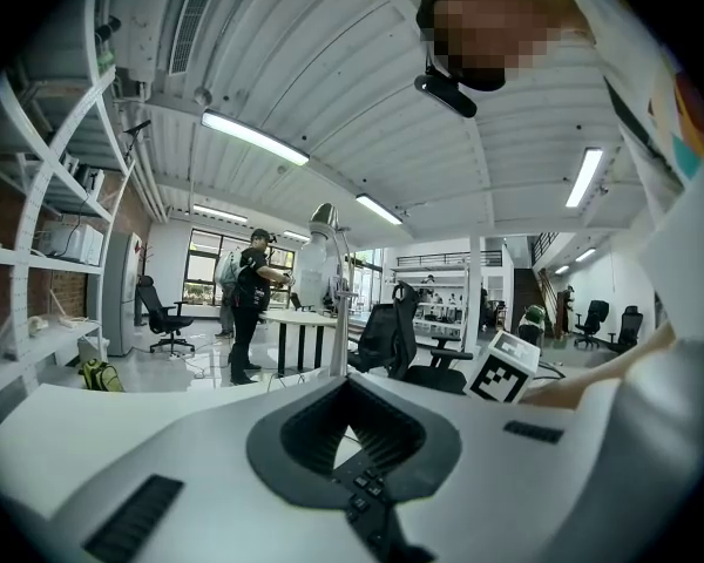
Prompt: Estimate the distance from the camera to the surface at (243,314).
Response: 1.49 m

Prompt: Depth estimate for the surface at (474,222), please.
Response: 3.52 m

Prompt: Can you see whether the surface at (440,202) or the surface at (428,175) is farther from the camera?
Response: the surface at (440,202)

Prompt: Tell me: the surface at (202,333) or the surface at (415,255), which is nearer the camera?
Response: the surface at (202,333)

